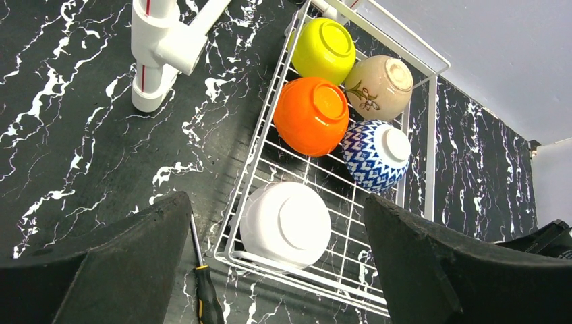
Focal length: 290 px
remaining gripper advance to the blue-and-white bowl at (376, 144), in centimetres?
20.2 cm.

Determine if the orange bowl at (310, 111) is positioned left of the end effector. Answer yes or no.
No.

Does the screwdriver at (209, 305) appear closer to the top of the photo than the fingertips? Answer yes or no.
No.

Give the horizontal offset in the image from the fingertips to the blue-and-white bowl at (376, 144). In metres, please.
0.136 m right, roughly.

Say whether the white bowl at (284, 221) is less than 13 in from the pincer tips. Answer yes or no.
Yes.

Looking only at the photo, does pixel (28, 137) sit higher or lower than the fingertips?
In the photo, pixel (28, 137) appears higher than the fingertips.

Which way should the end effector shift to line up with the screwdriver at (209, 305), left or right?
Pretty sure it's left.

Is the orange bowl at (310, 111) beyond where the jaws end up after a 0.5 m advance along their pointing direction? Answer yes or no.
No.

